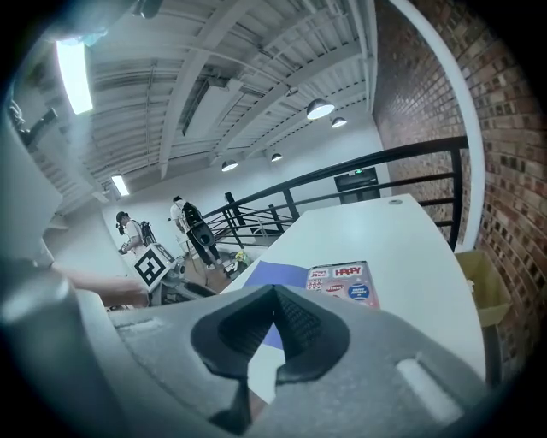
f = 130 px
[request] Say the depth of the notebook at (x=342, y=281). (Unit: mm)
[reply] The notebook at (x=342, y=281) sits about 256 millimetres away.
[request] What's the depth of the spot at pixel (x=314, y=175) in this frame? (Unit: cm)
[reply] About 99.8 centimetres.
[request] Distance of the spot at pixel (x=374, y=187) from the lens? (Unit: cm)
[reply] Depth: 78.9 centimetres.
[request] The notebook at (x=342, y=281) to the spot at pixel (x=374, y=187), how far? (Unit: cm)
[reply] Close to 86.6 centimetres.
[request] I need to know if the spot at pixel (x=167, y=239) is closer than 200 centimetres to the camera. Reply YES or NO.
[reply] NO
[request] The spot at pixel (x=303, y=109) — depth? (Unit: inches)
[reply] I'd estimate 136.2 inches.
